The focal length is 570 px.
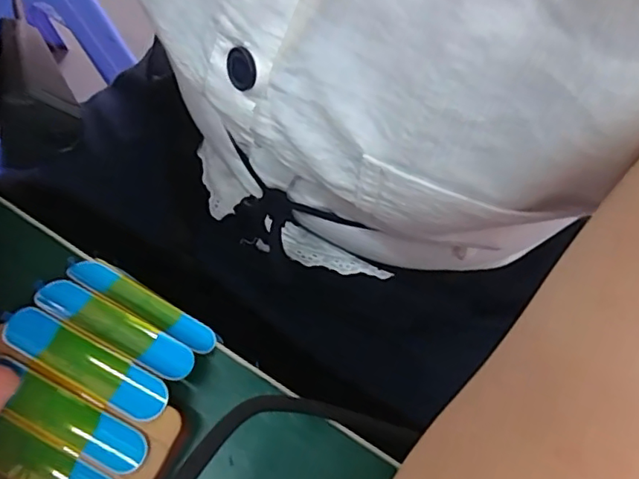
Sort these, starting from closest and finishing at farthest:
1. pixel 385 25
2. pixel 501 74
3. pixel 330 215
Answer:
pixel 501 74 → pixel 385 25 → pixel 330 215

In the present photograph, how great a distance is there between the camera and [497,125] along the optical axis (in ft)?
0.55

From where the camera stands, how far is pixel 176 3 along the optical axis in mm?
209

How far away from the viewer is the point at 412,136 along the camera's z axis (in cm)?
18.0

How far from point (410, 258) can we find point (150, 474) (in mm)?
197

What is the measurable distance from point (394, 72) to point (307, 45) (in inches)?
1.29

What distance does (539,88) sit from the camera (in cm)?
15.0

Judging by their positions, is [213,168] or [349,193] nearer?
[349,193]

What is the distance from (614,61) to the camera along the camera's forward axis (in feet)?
0.43

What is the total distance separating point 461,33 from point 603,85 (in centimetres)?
4.0

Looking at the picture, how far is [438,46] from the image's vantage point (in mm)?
160

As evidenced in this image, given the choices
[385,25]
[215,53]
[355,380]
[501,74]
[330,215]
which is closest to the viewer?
[501,74]

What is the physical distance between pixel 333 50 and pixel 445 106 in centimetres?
4.6

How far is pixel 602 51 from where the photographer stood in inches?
5.19

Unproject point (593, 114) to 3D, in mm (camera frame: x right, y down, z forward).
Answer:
(68, -31, 142)

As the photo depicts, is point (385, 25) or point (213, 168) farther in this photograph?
point (213, 168)

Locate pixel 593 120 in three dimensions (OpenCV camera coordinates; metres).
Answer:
(0.069, -0.030, 0.143)

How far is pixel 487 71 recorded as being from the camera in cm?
15.7

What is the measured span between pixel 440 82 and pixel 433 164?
0.03 metres

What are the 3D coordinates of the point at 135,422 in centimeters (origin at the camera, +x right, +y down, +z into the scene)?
(-5.9, 5.9, 18.1)

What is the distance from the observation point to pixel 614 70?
13.2 cm

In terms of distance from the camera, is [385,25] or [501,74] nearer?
[501,74]
